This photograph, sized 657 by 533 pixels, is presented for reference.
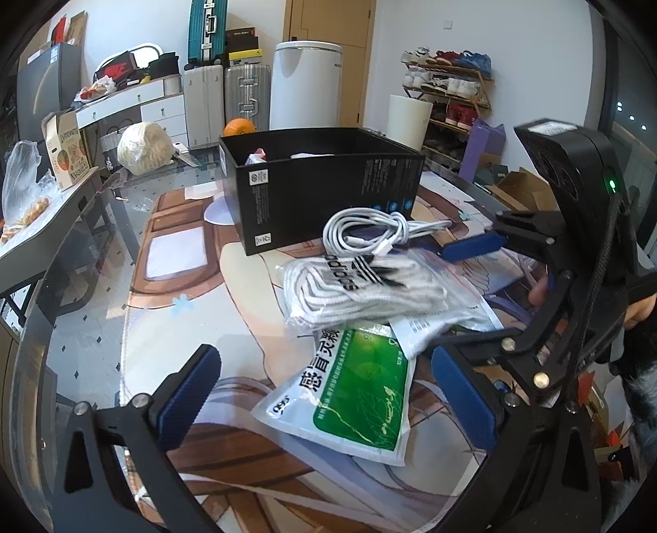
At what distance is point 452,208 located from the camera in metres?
0.298

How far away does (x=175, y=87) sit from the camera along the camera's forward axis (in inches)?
46.90

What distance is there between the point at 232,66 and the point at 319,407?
80.78 inches

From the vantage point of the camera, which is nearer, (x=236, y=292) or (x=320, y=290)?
(x=320, y=290)

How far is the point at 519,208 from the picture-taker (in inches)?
36.96

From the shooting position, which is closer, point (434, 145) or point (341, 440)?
point (341, 440)

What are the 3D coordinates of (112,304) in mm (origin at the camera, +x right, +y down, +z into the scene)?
(-744, 112, 631)

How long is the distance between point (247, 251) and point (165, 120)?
1903mm

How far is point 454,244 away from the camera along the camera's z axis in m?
0.194

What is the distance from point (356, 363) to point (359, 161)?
147 millimetres

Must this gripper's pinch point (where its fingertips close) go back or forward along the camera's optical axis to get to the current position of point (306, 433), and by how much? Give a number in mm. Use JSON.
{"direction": "back", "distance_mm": 39}

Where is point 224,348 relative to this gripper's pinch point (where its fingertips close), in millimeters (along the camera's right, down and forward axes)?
(-59, 9, 1)

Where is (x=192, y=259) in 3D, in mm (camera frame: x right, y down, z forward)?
(-110, -11, 185)

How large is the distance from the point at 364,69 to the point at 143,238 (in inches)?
110.49

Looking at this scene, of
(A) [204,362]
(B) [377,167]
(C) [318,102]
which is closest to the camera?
(A) [204,362]

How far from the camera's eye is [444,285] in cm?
14.9

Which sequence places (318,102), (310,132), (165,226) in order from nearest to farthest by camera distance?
(165,226), (310,132), (318,102)

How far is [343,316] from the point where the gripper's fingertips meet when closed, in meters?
0.016

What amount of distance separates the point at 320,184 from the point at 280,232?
0.158ft

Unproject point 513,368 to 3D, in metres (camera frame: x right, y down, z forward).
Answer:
(0.088, 0.045, 0.089)

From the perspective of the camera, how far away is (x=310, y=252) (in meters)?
0.202

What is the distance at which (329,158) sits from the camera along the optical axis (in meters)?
0.170

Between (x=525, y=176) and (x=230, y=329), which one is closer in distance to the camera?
(x=230, y=329)

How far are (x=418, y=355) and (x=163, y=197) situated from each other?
0.331m

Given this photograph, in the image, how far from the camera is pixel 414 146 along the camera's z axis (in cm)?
40.9

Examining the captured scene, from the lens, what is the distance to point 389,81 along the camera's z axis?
1858 millimetres

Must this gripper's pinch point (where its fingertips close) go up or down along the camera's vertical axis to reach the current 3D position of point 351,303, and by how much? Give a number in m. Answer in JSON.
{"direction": "up", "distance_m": 0.019}
